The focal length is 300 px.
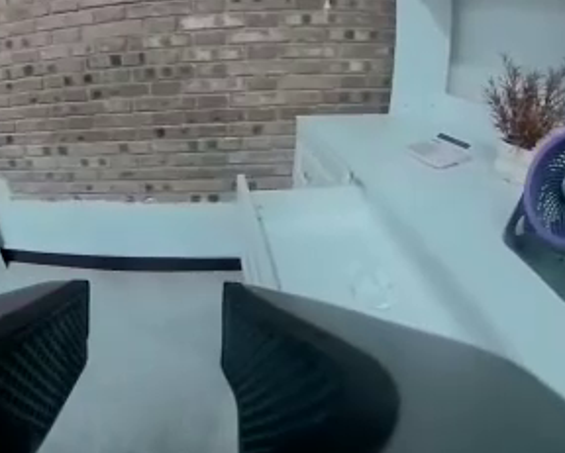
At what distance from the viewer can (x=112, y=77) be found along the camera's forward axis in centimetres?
86.1

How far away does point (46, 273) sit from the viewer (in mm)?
1183

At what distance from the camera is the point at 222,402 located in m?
0.97

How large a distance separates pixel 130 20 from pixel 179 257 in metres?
1.06

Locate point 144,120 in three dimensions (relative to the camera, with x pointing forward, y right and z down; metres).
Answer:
(0.991, -0.510, -0.395)

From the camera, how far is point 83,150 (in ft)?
3.24

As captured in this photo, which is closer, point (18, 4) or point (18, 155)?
point (18, 4)

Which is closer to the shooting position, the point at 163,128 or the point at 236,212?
the point at 163,128

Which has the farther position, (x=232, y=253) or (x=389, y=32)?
(x=232, y=253)

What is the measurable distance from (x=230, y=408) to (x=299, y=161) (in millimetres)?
853

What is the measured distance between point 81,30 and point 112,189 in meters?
0.68

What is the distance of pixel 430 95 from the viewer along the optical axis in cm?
109.0

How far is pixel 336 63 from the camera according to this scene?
1.07 metres

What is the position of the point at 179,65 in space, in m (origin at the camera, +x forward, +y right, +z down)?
(0.911, -0.339, -0.571)

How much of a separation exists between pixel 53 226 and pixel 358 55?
60.64 inches

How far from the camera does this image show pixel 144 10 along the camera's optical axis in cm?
76.1

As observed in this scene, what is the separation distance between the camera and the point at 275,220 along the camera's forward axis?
2.295ft

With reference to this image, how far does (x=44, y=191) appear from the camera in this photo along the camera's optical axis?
1043mm

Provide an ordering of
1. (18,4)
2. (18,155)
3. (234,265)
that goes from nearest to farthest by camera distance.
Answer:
(18,4) → (18,155) → (234,265)

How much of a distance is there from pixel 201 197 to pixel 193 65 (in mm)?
555

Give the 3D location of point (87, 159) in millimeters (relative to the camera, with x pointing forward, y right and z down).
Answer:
(1017, -789, -250)

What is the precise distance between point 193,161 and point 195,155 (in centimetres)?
2.7

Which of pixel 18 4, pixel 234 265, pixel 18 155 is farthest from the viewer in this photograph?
pixel 234 265
